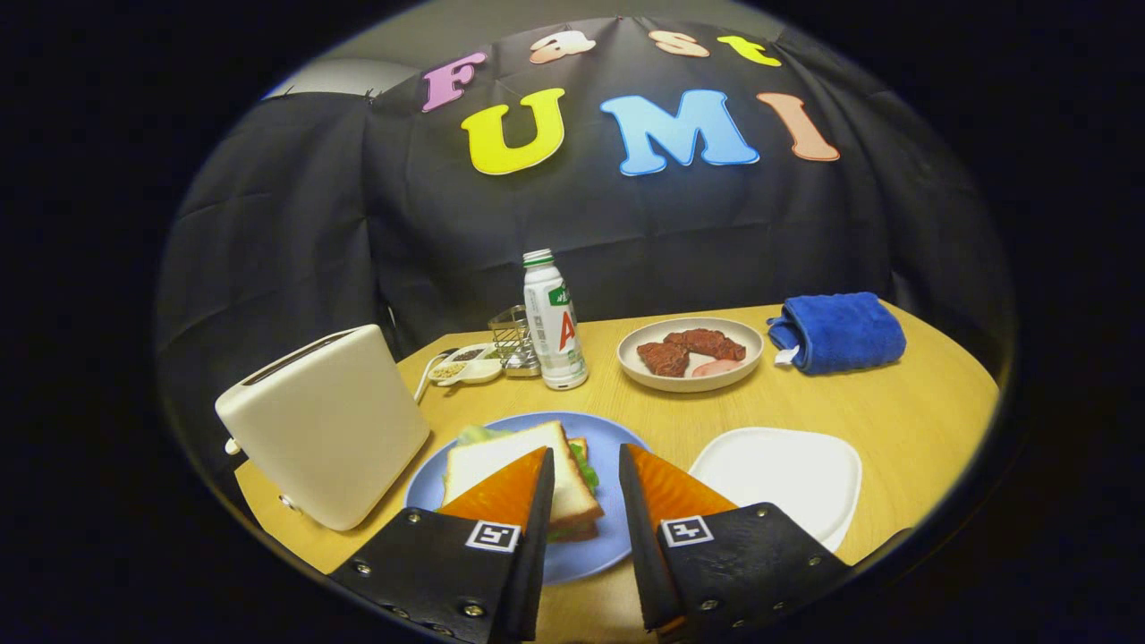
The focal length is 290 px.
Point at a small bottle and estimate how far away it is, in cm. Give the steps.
Position in the image: (555, 336)
Edge pixels: (529, 325), (574, 314)
Span in pixels = sqrt((574 - 529)**2 + (325 - 314)**2) = 46 px
True span ~ 5.9 cm
Distance = focal length * true span / span in pixels = 290 * 5.9 / 46 = 37.2 cm
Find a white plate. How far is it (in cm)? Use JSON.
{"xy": [789, 468], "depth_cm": 15.5}
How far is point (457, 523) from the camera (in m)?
0.061
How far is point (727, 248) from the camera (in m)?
0.587
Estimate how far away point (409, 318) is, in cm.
86.6
